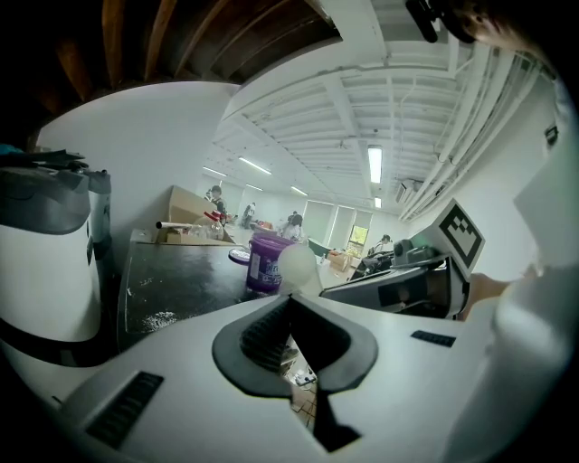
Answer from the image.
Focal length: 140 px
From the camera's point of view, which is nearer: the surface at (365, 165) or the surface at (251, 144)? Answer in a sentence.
That's the surface at (365, 165).
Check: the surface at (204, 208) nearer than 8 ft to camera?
yep
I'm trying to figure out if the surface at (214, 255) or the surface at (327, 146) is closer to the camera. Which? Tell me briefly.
The surface at (214, 255), by the look of it.
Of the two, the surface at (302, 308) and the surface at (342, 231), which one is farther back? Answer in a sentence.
I'd go with the surface at (342, 231).
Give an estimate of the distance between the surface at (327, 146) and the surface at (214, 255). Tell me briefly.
Approximately 8.8 ft.
